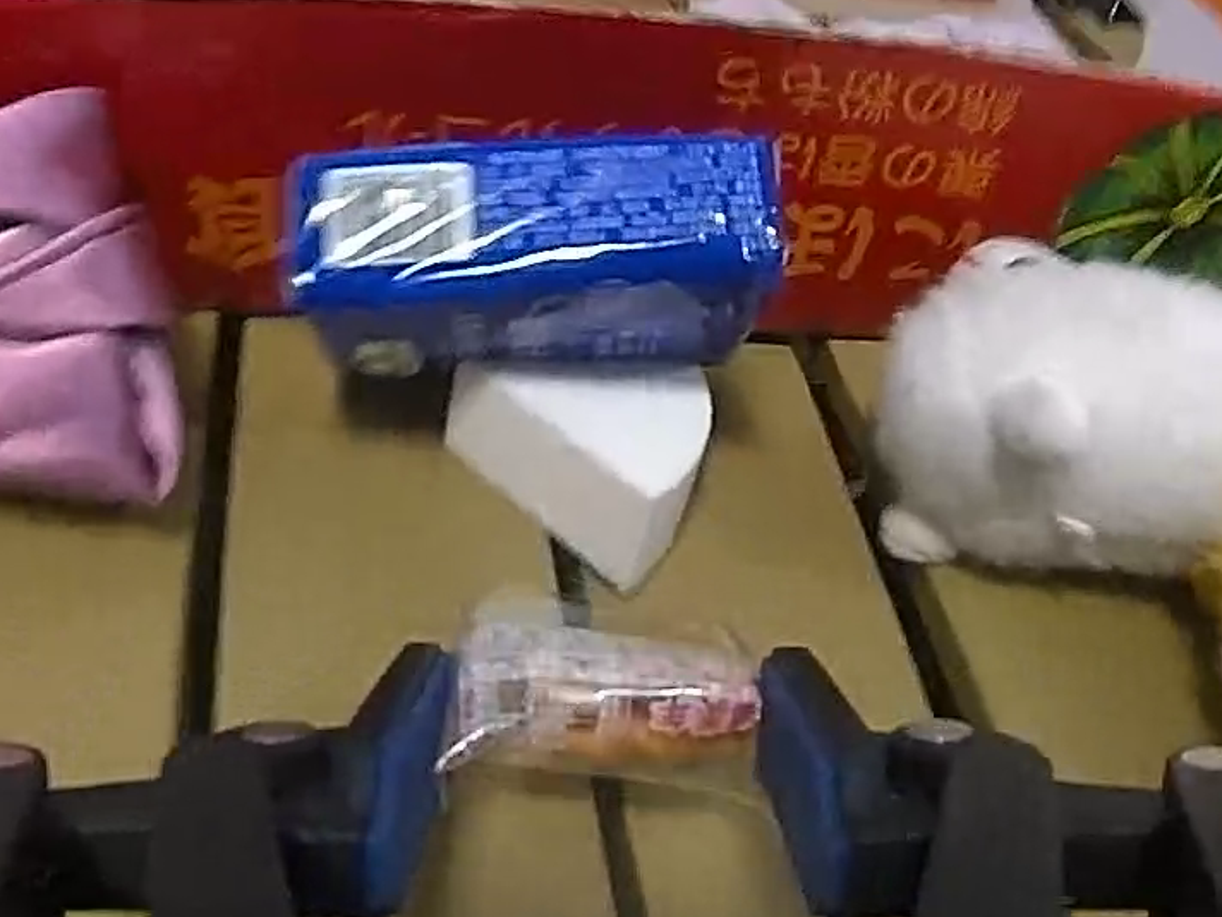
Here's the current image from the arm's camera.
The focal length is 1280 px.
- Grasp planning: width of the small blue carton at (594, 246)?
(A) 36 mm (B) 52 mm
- (A)
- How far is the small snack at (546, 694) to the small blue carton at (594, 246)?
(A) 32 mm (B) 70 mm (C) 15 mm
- (B)
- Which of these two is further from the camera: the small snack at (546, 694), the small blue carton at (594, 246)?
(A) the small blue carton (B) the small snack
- (A)
